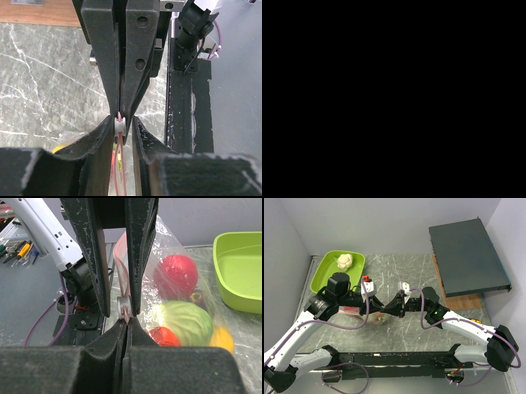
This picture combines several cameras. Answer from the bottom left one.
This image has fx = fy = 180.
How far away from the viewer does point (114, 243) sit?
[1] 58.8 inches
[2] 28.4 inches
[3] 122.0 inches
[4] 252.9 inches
2
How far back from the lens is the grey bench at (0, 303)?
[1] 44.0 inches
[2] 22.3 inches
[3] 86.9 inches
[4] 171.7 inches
2
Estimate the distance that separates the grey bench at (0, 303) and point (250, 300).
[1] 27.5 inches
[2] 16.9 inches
1
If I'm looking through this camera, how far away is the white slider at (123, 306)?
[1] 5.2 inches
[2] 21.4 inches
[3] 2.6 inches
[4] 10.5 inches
1
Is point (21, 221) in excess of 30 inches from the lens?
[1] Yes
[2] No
2
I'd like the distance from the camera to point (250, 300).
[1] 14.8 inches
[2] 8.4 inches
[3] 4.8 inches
1
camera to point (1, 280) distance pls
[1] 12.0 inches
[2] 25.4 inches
2
